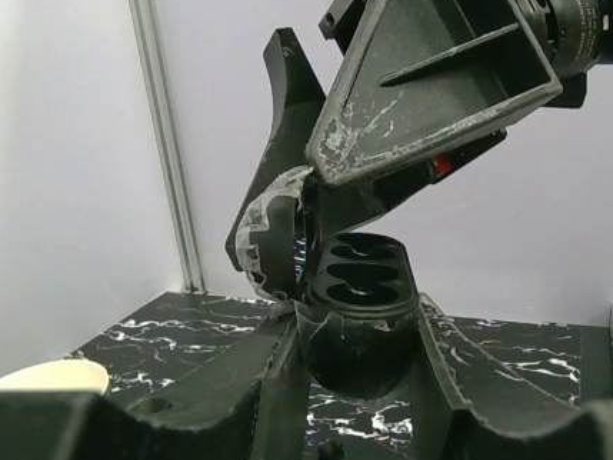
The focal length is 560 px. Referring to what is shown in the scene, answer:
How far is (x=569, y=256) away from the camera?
2.549 feet

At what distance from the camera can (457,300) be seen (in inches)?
34.40

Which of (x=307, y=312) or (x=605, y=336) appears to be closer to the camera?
(x=307, y=312)

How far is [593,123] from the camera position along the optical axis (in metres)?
0.708

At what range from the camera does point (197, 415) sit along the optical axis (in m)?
0.067

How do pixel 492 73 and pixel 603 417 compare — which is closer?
pixel 603 417

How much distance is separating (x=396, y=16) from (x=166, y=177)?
2.957 feet

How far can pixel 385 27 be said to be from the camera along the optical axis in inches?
6.42

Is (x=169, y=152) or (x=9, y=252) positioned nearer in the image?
(x=9, y=252)

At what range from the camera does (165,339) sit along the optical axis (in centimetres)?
86.4

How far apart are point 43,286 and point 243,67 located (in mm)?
440

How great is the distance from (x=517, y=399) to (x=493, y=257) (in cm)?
79.4

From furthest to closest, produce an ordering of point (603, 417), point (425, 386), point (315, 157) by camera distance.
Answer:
point (315, 157) → point (425, 386) → point (603, 417)

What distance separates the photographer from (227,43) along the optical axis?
2.960 ft

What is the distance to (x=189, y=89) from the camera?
3.153 ft

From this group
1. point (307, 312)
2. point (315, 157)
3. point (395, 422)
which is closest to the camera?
point (307, 312)

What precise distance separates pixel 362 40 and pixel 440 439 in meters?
0.127

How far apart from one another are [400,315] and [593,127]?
71.5 centimetres

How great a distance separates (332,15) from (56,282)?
2.343ft

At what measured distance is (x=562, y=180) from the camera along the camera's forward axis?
0.748 meters

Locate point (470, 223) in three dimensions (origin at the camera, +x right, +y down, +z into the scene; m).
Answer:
(0.249, -0.010, 0.825)

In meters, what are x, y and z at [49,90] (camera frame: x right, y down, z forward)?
(-0.353, -0.193, 0.809)

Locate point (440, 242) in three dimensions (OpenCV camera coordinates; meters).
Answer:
(0.210, 0.019, 0.855)
